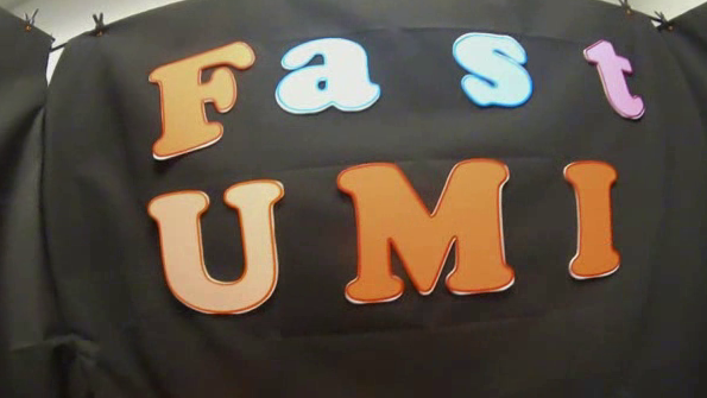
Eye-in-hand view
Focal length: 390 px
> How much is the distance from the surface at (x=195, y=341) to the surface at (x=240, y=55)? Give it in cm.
86
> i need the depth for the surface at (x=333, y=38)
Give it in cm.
97
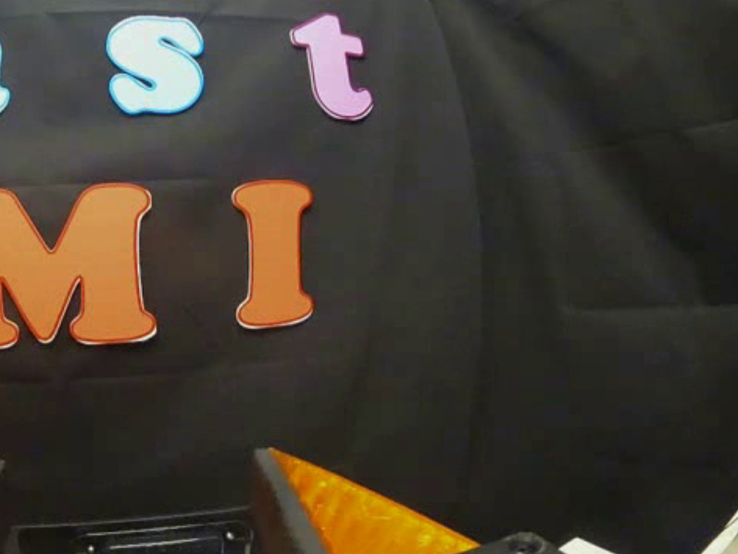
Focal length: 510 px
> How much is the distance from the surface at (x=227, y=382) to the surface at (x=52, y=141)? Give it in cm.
64
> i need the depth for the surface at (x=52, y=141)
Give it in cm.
78
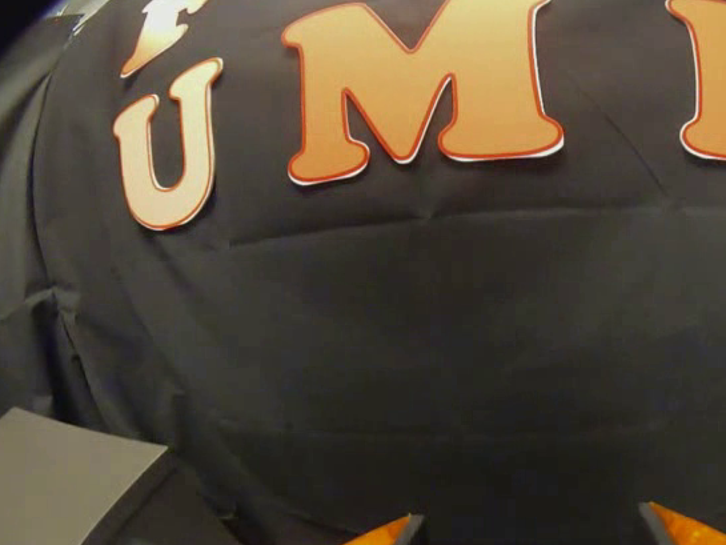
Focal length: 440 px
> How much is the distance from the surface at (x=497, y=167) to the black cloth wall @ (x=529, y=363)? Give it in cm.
32
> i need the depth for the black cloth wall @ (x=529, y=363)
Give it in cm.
58
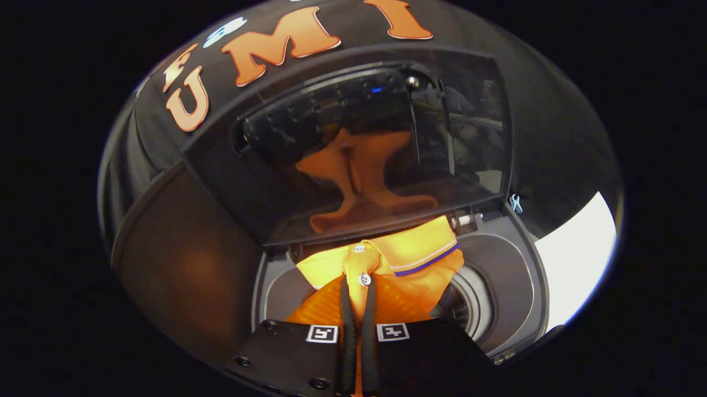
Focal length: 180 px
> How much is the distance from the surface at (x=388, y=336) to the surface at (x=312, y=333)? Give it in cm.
3
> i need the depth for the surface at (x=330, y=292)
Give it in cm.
11
